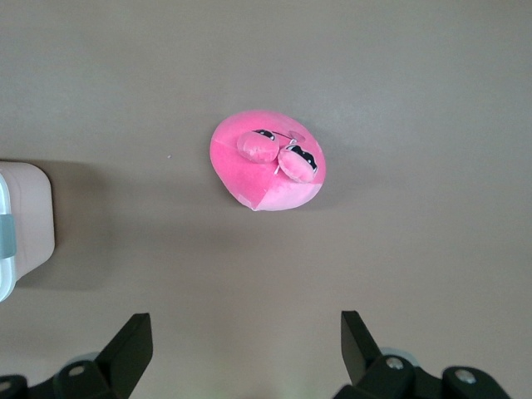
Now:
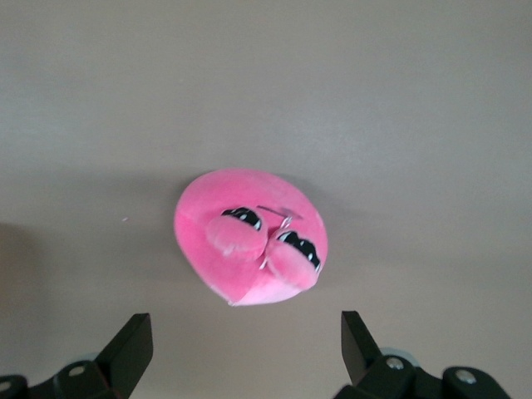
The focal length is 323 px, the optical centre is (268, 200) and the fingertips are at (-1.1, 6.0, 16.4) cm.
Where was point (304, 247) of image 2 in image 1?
[305, 155]
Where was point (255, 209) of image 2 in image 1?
[270, 131]
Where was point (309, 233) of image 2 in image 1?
[310, 151]
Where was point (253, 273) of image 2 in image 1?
[269, 177]
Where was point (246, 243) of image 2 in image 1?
[264, 146]
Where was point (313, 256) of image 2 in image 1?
[312, 162]
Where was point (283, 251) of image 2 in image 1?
[290, 155]
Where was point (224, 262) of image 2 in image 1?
[247, 171]
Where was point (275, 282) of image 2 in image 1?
[285, 184]
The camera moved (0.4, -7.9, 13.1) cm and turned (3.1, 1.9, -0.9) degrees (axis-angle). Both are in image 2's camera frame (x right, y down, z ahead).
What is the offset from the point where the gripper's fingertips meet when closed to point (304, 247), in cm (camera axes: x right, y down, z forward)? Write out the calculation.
Same point in image 1: (305, 155)
Lens distortion: small
Corrected for the turn = (305, 155) rotated by (-3.1, -1.9, 0.9) degrees = (295, 173)
Shift in y = 173 - 247 = -74 px
Pixels from centre = 173 - 200 = -27 px
Depth = (focal length * move down - pixels from centre * move ahead) / shift = (323 * (-7.9) - (-27) * 13.1) / (-74) = (-2551.7 - (-353.7)) / (-74) = -2198 / (-74) = 29.7 cm
Right of the camera = (x - centre x) * depth / focal length = (304 - 268) * 29.7 / 323 = 3.3 cm
Down from the camera = (y - centre y) * depth / focal length = (247 - 200) * 29.7 / 323 = 4.3 cm
From the fingertips = (right, down, depth) - fingertips = (3.3, 4.3, 29.7) - (-1.1, 6.0, 16.4) = (4.4, -1.7, 13.3) cm
Would the fingertips close on that exact spot? no
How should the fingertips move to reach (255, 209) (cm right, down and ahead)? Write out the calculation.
Same point in image 1: (270, 131)
Lens distortion: small
Corrected for the turn = (270, 131) rotated by (-3.1, -1.9, 0.9) degrees = (260, 149)
Shift in y = 149 - 209 = -60 px
Pixels from centre = 149 - 200 = -51 px
Depth = (focal length * move down - pixels from centre * move ahead) / shift = (323 * (-7.9) - (-51) * 13.1) / (-60) = (-2551.7 - (-668.1)) / (-60) = -1883.6 / (-60) = 31.4 cm
Right of the camera = (x - centre x) * depth / focal length = (255 - 268) * 31.4 / 323 = -1.3 cm
Down from the camera = (y - centre y) * depth / focal length = (209 - 200) * 31.4 / 323 = 0.9 cm
From the fingertips = (right, down, depth) - fingertips = (-1.3, 0.9, 31.4) - (-1.1, 6.0, 16.4) = (-0.2, -5.1, 15.0) cm
Would the fingertips close on that exact spot? no
